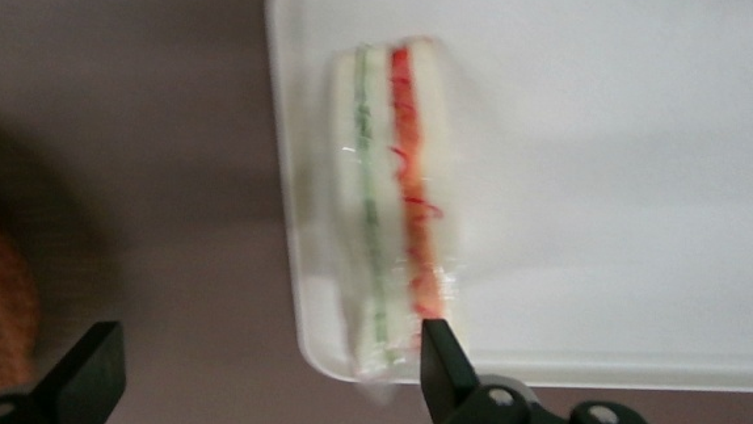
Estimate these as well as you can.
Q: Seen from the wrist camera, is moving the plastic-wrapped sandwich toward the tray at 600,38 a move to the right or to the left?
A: Right
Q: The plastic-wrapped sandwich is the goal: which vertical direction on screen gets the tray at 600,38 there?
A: Down
